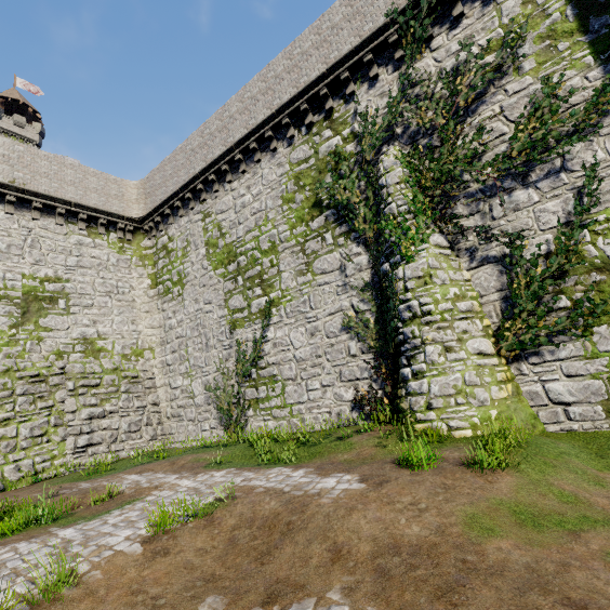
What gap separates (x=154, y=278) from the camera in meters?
20.4

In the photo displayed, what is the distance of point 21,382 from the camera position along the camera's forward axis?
14583 millimetres

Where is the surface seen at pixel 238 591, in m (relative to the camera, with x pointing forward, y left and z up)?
(4.76, 0.89, -3.84)

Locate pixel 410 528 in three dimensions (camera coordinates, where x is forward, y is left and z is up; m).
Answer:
(5.08, -1.54, -3.24)

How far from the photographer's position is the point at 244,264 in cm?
1588

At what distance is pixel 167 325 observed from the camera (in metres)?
19.3

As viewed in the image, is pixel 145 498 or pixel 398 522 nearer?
pixel 398 522

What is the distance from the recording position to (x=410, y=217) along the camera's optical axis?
34.8 ft

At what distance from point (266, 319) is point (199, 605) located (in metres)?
10.5

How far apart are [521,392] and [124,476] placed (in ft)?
40.0

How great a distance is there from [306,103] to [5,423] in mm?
17316

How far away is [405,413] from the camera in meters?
9.77

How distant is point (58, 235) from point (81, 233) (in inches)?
43.9

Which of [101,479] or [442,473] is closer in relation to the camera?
[442,473]

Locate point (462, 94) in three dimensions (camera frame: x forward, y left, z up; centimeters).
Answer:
(1014, -471, 631)

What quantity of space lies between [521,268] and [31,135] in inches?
2798

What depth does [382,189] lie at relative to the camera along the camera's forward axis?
11457 millimetres

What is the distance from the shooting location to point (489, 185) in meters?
9.92

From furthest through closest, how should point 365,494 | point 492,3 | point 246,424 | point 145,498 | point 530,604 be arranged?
point 246,424 > point 492,3 > point 145,498 > point 365,494 > point 530,604

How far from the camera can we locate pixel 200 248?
59.0ft

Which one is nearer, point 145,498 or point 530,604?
point 530,604

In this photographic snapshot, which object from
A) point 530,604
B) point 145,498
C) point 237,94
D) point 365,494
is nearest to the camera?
point 530,604

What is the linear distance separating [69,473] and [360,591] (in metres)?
14.9
